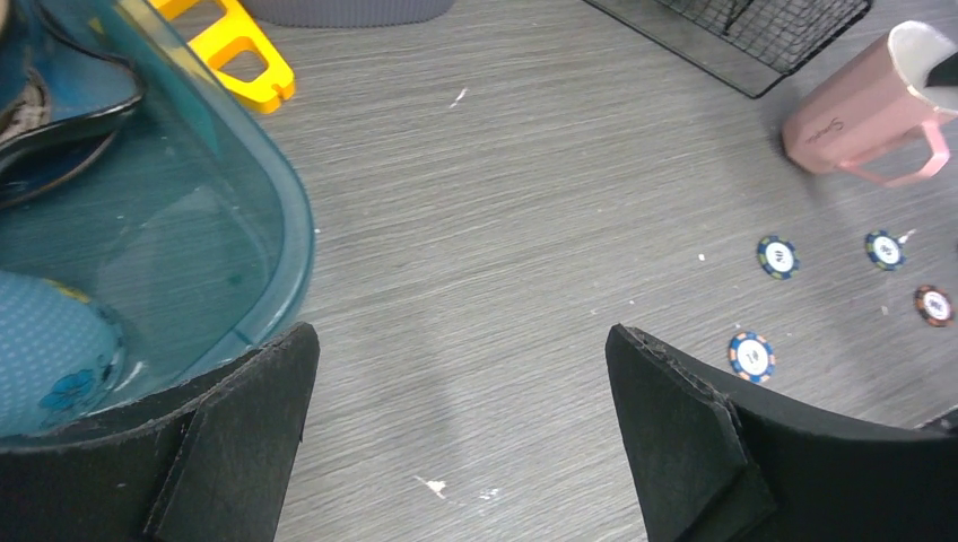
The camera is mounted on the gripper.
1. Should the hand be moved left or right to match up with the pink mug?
Right.
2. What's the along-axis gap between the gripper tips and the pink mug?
Approximately 267 mm.
